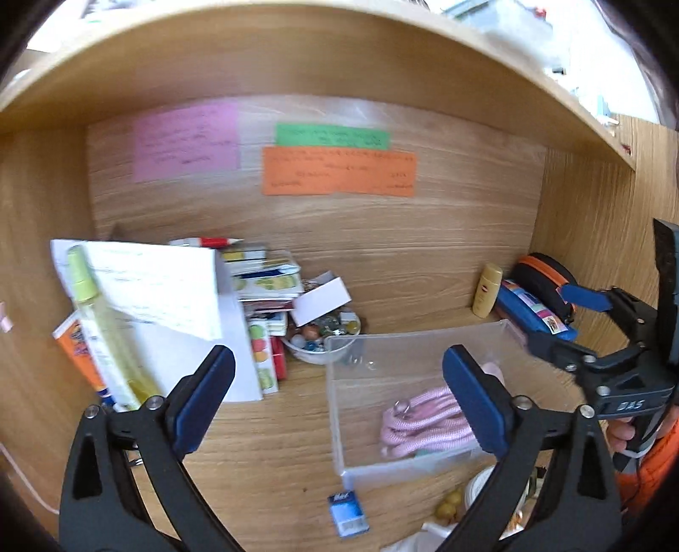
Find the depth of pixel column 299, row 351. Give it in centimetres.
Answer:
30.0
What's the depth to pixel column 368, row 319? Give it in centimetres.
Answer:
42.6
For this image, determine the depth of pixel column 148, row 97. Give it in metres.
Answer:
0.175
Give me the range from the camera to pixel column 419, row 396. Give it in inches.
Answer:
9.4
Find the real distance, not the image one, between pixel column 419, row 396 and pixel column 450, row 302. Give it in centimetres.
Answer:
26.9
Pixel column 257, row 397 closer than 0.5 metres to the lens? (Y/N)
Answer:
Y
